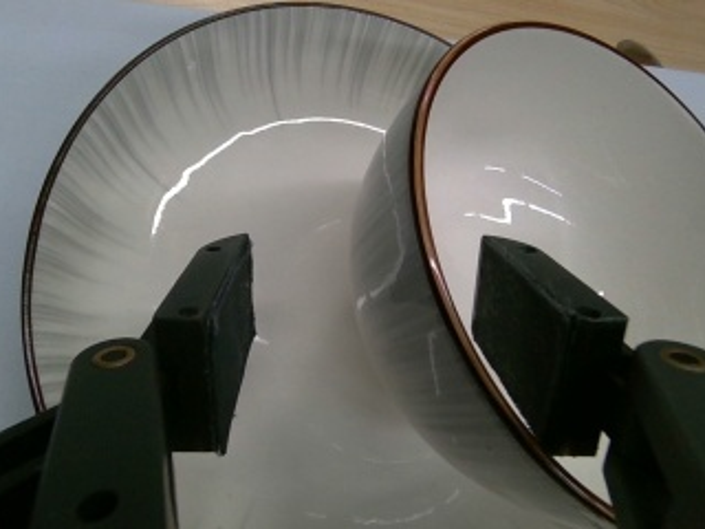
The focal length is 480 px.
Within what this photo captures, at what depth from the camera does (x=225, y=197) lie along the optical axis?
0.458ft

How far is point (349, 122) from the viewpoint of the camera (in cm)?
16.6

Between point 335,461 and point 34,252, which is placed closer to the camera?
point 34,252

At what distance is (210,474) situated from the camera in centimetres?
11.3

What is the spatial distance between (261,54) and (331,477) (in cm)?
12.4

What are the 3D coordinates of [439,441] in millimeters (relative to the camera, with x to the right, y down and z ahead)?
(17, 35, 96)

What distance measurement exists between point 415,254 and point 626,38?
34.8 cm

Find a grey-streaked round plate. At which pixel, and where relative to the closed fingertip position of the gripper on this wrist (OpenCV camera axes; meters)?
(181,142), offset (-0.050, -0.037, 0.020)

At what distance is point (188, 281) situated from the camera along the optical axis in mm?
79

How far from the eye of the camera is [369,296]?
9.7 cm

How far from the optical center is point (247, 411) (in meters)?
0.124

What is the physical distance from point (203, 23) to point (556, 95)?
0.097 m

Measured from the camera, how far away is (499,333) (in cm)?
9.3

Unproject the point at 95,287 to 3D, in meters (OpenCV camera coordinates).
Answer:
(-0.060, 0.005, 0.108)

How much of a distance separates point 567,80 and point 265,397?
0.116m

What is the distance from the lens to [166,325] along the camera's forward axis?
67 mm

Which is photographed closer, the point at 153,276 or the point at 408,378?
the point at 408,378

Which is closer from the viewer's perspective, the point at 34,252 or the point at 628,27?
the point at 34,252
